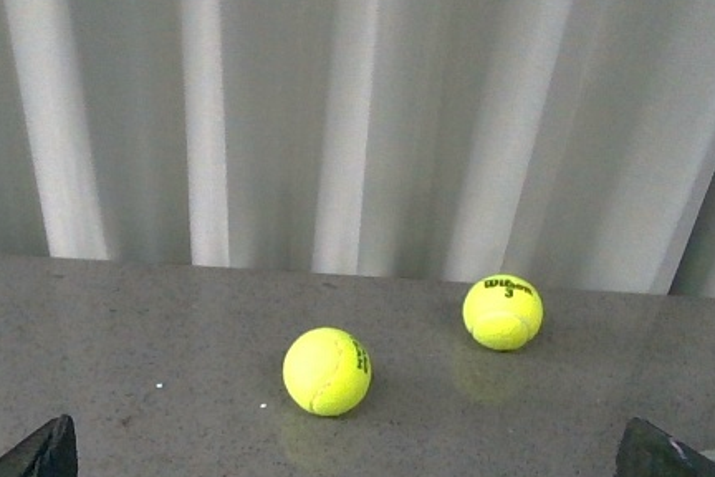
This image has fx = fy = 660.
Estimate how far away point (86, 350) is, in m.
0.568
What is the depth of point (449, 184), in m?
0.672
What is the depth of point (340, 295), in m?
0.677
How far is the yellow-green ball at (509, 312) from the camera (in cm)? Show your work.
True span ≈ 6.8 cm
Endpoints: (462, 312), (542, 312)
Apparent span = 542 − 462 = 80 px
Distance = focal length × true span / apparent span = 660 × 6.8 / 80 = 56.1 cm
